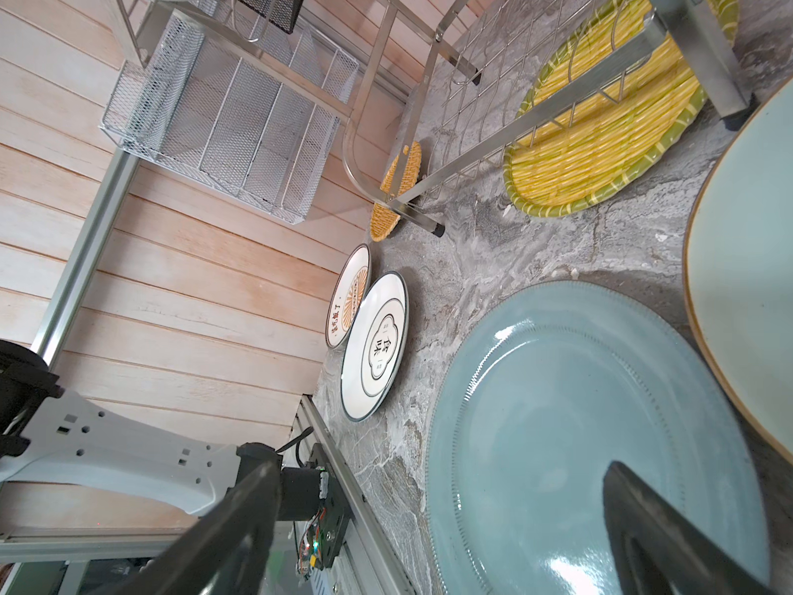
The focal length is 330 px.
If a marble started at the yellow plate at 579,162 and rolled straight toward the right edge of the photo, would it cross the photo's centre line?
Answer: no
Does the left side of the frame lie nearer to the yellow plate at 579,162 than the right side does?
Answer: no
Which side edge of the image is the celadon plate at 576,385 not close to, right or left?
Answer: left
